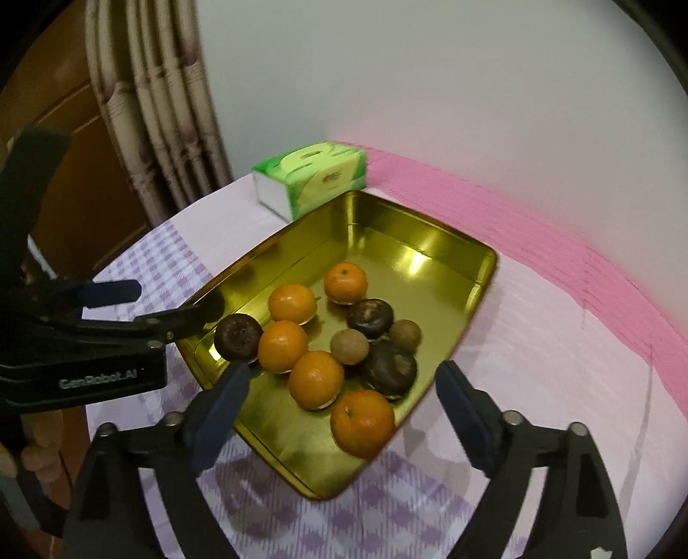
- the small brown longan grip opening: 2.5 cm.
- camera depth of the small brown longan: 16.7 cm.
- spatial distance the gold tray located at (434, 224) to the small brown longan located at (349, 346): 14.9 cm.
